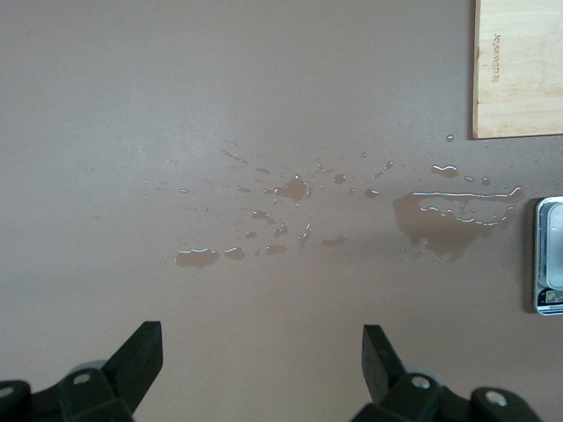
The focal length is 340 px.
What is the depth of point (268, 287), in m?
0.589
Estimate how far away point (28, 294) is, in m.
0.587
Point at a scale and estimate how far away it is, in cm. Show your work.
Position in the image: (548, 272)
Edges: (548, 198), (548, 315)
Apparent size = 315 - 198 = 117 px
Real size ~ 20.2 cm
Depth = focal length * real size / apparent size = 340 * 20.2 / 117 = 58.7 cm
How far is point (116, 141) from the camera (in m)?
0.548
